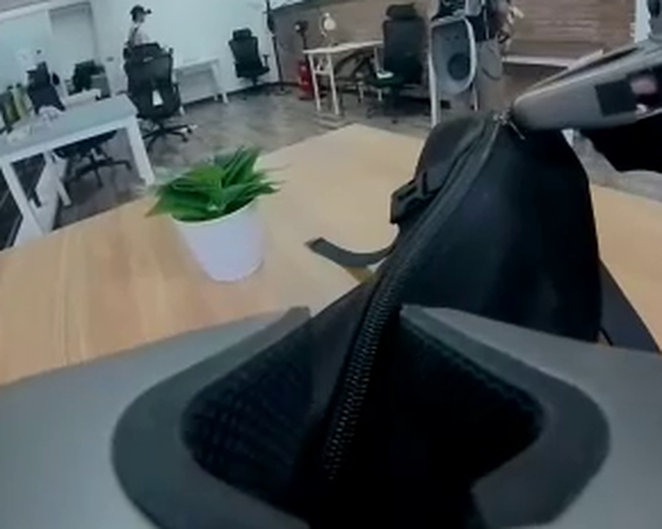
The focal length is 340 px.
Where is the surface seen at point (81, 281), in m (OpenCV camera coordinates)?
(-0.357, 0.046, 0.460)

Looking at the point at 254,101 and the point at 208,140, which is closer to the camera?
the point at 208,140

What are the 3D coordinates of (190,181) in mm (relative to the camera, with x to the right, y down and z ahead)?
(-151, -82, 349)

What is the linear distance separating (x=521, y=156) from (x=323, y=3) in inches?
183.07

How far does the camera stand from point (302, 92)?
14.860ft

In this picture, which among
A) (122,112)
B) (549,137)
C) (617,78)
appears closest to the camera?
(617,78)

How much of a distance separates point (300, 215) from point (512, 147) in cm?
37.3

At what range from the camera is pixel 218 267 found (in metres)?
0.412

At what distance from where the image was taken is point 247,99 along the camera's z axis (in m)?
4.796

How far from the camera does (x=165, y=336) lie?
1.221ft

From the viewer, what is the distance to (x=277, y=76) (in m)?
4.909

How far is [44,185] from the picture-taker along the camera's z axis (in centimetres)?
248.7

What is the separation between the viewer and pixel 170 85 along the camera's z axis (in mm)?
3154

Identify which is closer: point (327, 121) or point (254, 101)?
point (327, 121)

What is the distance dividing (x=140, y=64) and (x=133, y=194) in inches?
61.09

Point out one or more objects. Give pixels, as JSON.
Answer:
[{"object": "bag", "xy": [526, 238]}]

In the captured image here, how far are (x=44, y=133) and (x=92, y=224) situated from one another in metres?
1.535

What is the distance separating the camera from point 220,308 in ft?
1.306
